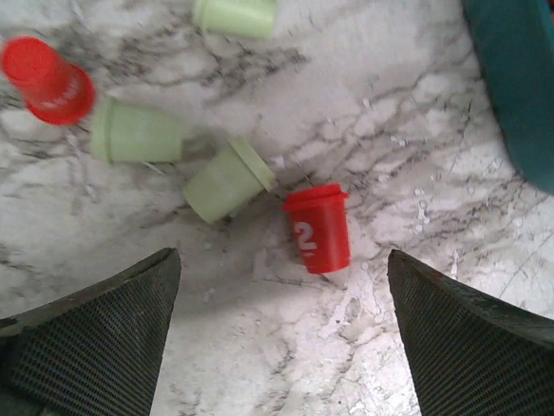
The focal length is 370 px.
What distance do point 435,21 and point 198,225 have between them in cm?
20.5

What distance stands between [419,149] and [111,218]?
0.19 m

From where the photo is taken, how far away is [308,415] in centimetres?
19.7

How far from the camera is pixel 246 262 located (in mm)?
209

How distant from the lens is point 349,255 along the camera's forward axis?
192 mm

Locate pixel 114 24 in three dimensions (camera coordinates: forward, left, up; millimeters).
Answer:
(229, 99, 112)

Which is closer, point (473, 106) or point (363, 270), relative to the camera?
point (363, 270)

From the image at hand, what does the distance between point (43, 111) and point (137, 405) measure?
166 millimetres

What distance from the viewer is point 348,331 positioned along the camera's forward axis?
0.21 metres

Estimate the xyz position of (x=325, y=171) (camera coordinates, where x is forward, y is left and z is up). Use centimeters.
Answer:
(22.2, -2.9, 2.2)

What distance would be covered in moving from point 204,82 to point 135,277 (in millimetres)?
151

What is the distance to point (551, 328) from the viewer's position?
0.07 m

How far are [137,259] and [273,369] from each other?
95mm

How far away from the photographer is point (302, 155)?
22.3cm

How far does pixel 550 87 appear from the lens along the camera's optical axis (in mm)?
178

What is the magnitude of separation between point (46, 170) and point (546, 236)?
0.30m

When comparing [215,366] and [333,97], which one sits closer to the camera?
[215,366]

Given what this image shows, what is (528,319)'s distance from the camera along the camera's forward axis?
78mm

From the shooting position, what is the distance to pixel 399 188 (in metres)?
0.22

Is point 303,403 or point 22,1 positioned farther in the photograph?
point 22,1

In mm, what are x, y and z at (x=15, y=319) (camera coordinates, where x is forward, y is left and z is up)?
(82, 58, -25)
